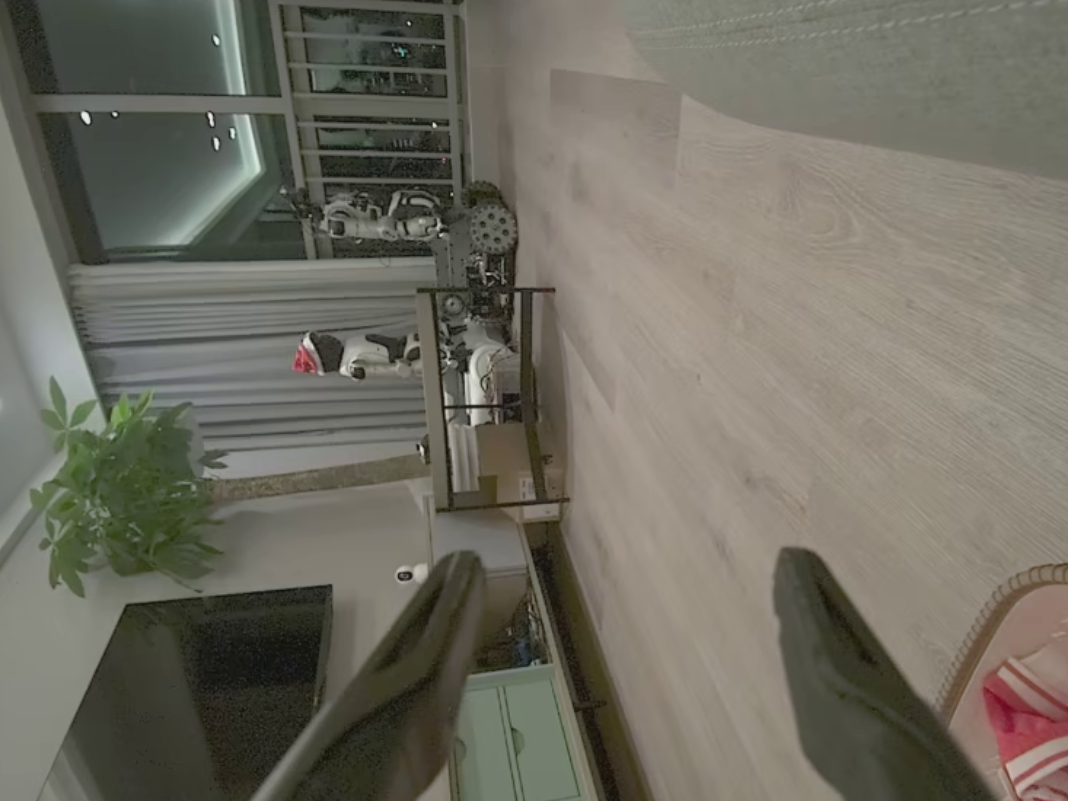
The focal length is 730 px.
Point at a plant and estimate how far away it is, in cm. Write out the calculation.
Position in the image: (120, 492)
Edges: (33, 488), (203, 477)
Span in pixels = sqrt((203 - 33)^2 + (488 - 477)^2) = 170 px
Physical span: about 79.2 cm
Depth = focal length * physical span / span in pixels = 730 * 79.2 / 170 = 340.1 cm
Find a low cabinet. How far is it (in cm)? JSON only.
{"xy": [516, 746], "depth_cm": 190.4}
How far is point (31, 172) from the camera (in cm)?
335.8
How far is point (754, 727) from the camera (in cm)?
119.4
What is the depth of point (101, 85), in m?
3.433
